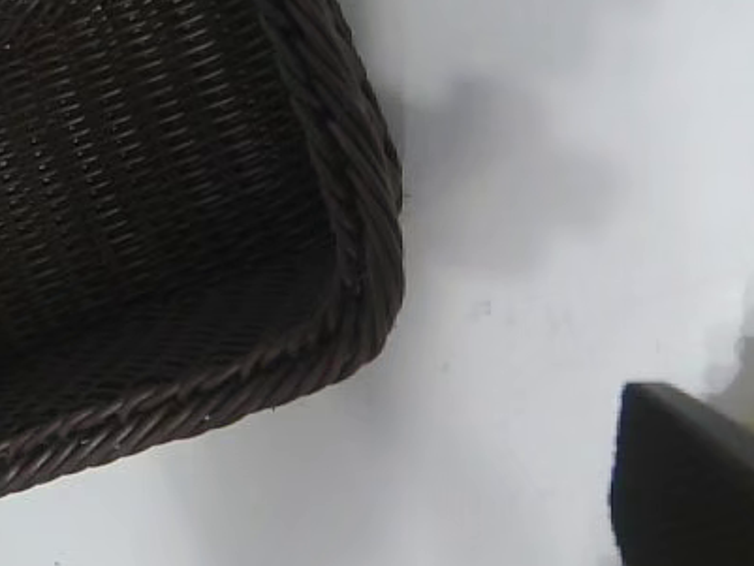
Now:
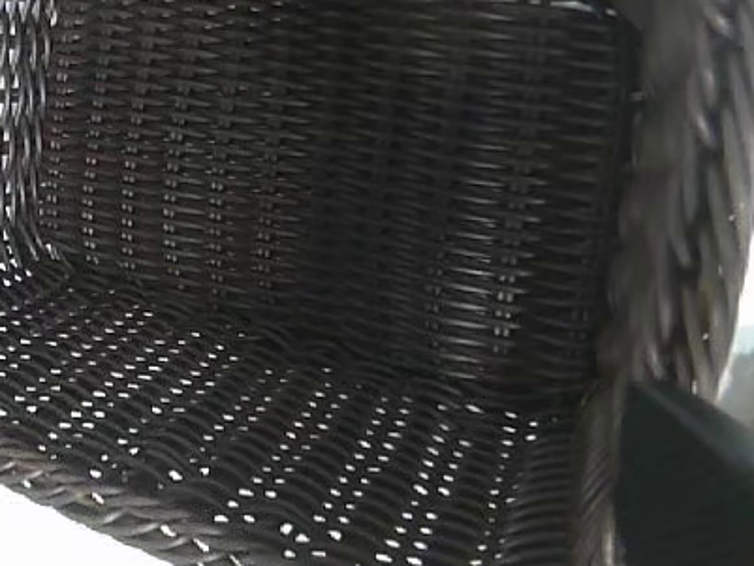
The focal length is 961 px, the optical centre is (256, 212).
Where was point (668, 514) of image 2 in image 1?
on the gripper
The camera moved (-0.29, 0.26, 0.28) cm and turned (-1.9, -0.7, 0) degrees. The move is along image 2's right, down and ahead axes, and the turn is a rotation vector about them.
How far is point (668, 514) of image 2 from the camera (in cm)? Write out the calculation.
Match in image 1: it moves with the camera, so can't triangulate
Estimated depth ≈ 10.6 cm
